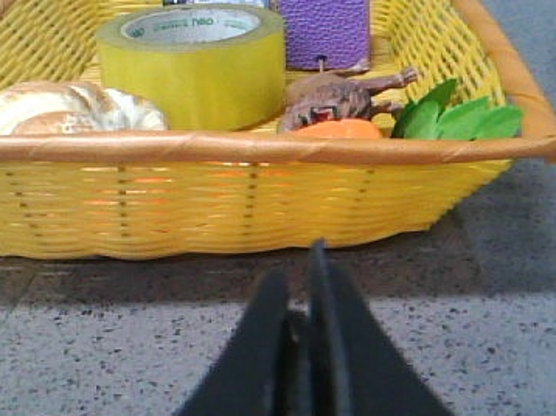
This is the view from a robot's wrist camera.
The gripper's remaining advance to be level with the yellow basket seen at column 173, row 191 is 5.7 inches.
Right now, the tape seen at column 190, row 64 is 11.8 inches from the gripper tips.
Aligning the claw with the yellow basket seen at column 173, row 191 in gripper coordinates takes 1.8 inches to the left and 1.9 inches down.
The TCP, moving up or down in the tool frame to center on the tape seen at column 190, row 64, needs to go 1.7 inches down.
